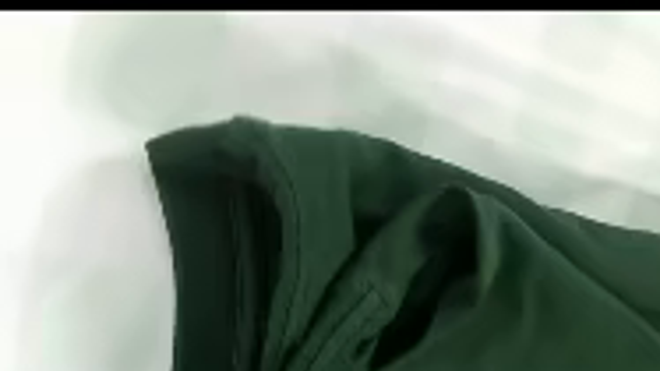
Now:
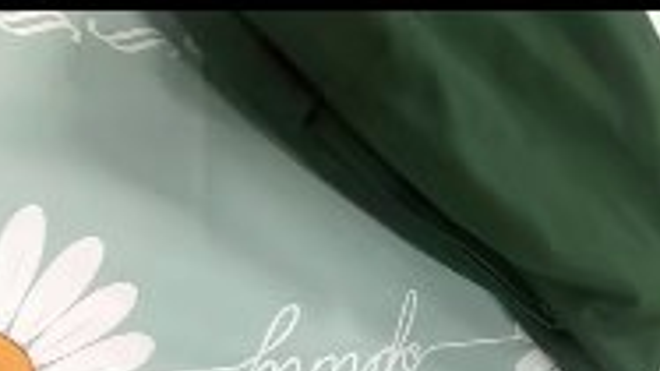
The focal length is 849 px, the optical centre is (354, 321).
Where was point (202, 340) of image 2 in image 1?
out of view
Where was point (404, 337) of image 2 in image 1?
out of view
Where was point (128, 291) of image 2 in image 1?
out of view
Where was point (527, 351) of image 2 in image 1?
out of view
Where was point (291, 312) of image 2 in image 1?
out of view
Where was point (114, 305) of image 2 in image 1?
out of view
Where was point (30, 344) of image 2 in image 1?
out of view
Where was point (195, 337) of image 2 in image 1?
out of view
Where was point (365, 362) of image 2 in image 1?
out of view
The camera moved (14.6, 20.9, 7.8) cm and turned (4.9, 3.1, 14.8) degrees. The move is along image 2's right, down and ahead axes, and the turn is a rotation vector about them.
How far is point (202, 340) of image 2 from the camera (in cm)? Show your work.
In image 1: out of view, so can't triangulate
Depth ≈ 30.6 cm
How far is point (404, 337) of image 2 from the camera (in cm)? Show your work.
In image 1: out of view, so can't triangulate
Depth ≈ 37.0 cm
